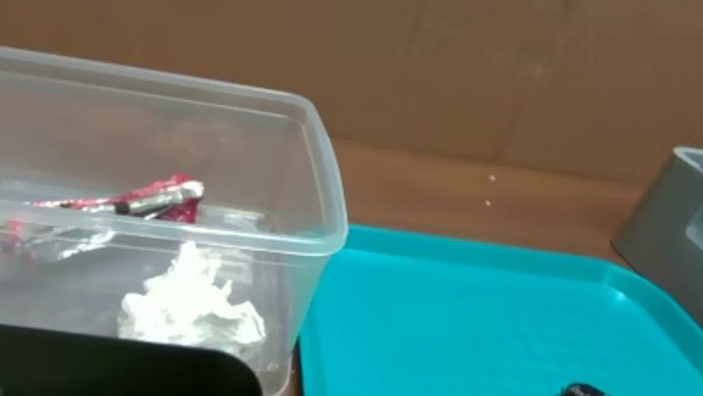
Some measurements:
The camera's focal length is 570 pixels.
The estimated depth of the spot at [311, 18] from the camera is 0.568 meters.
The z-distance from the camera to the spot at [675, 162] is 0.527 meters.
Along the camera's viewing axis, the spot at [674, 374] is 0.414 meters out.
